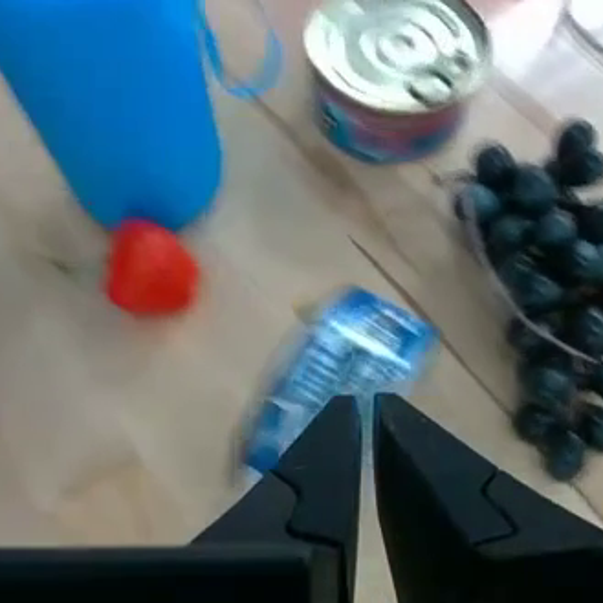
Question: distance from camera to the red berry?
Answer: about 9.6 inches

Question: What's the grasp width for the red berry?
Answer: about 1.5 inches

Question: I'd like the distance from the camera to the upright tin.
Answer: about 10.7 inches

